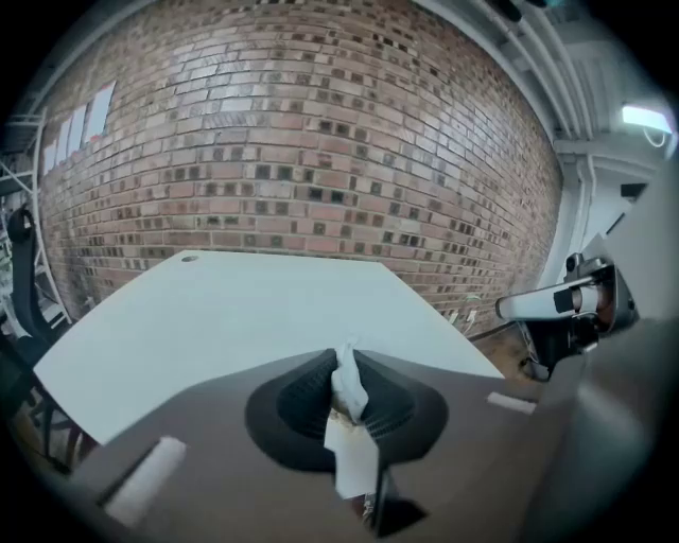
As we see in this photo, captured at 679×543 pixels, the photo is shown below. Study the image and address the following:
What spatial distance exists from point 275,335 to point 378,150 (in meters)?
0.650

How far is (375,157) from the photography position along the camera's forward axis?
0.504 m

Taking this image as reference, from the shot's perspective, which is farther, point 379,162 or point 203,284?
point 379,162

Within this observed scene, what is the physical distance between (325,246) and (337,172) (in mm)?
271

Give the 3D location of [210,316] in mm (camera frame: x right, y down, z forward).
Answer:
(-237, 85, 241)

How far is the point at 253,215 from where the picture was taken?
1.635ft

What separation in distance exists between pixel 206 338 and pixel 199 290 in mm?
162

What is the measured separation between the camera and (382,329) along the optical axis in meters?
0.290

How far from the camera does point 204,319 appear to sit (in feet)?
0.753

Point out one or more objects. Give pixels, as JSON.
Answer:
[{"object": "crumpled white tissue", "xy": [350, 392]}]

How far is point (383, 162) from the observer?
0.517 metres

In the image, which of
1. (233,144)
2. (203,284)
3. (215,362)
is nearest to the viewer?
(215,362)

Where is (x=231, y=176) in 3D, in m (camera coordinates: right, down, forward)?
(-0.362, -0.315, 0.431)

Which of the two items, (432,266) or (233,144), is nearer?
(233,144)

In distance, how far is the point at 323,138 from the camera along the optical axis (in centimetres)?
44.6

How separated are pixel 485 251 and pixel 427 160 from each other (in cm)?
71.8

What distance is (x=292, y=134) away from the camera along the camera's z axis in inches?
16.58

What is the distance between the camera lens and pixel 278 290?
36.0 cm
